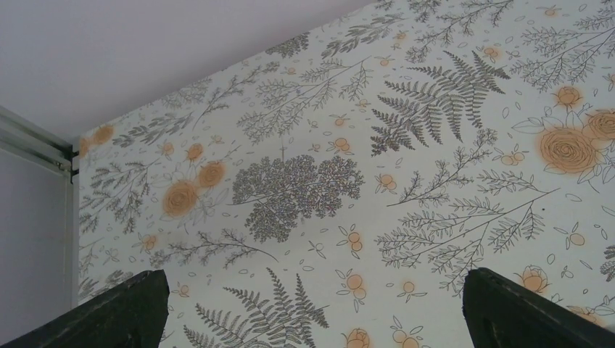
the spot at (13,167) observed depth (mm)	359
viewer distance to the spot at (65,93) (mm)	365
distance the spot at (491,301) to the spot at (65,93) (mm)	456
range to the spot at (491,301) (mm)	79
